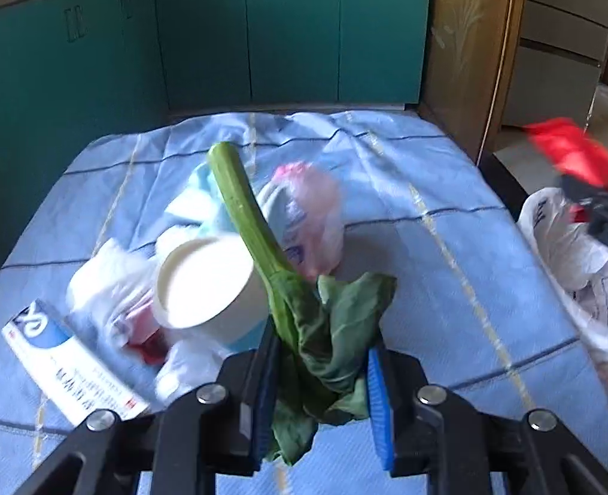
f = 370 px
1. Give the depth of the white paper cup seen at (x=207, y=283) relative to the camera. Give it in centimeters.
15.4cm
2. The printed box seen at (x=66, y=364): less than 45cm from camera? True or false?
true
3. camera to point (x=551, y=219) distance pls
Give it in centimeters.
38.5cm
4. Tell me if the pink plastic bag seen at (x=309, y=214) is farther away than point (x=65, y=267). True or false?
false
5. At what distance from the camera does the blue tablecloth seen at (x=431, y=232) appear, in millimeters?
305mm
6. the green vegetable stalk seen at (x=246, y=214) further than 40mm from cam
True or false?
true
